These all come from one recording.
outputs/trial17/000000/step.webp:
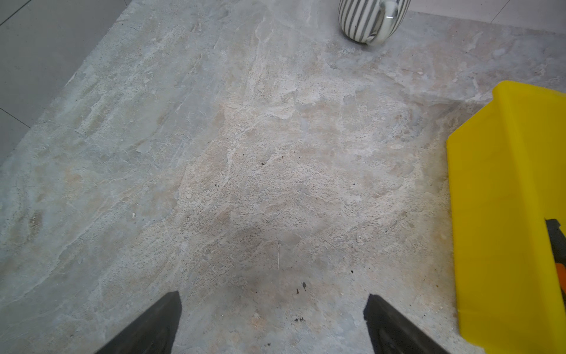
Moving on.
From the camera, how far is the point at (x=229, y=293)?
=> 18.1 cm.
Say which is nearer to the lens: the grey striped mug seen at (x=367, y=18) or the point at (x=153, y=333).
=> The point at (x=153, y=333).
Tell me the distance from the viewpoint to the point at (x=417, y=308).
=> 18.1 cm.
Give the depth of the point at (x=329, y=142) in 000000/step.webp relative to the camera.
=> 25.0 cm.
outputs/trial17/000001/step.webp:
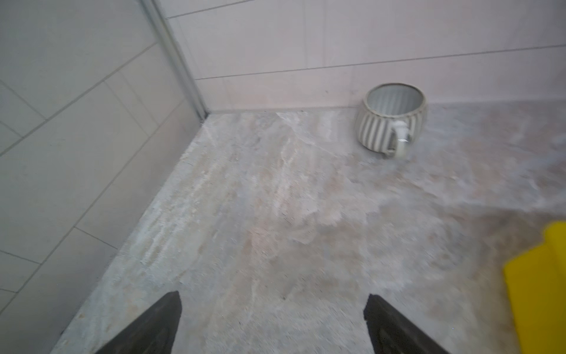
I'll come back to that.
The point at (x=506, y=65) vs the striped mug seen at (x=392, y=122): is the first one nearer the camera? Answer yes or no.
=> No.
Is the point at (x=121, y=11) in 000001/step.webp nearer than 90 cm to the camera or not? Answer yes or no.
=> Yes.
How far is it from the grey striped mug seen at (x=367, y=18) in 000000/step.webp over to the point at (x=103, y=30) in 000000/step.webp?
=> 41.1 cm.
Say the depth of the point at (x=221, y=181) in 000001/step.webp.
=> 37.1 cm.
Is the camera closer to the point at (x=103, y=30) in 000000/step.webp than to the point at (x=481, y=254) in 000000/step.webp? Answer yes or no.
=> No.
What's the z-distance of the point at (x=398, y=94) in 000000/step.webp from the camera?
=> 28.8 cm.
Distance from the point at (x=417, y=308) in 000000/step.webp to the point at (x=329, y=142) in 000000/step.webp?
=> 18.2 cm.
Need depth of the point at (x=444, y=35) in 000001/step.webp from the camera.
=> 33.2 cm.
